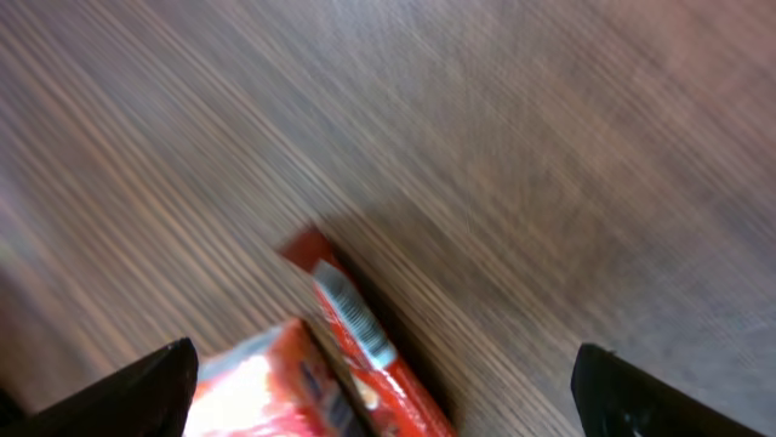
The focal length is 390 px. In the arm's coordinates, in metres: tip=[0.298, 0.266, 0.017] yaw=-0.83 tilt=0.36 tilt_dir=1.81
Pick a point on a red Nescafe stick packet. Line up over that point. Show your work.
Red Nescafe stick packet: pixel (408, 416)
Going straight down, the gripper lands at: (416, 302)
Offset right in the image: about -0.001 m
Offset up in the image: about -0.036 m
Image right, in the arm's axes = (cos(yaw), sin(yaw)) = (cos(-0.83), sin(-0.83)) = (0.675, -0.738)
Image up, in the arm's axes = (-sin(yaw), cos(yaw)) = (0.738, 0.675)
Move = offset right * image right + offset up * image up = -0.001 * (0.675, -0.738) + (-0.036) * (0.738, 0.675) = (-0.027, -0.024) m
Target = tip + move = (0.298, 0.266) + (-0.027, -0.024) = (0.271, 0.242) m
Length of the move = sqrt((-0.027)^2 + (-0.024)^2) = 0.036 m
Already lined up (within 0.02 m)? 0.036 >= 0.02, so no
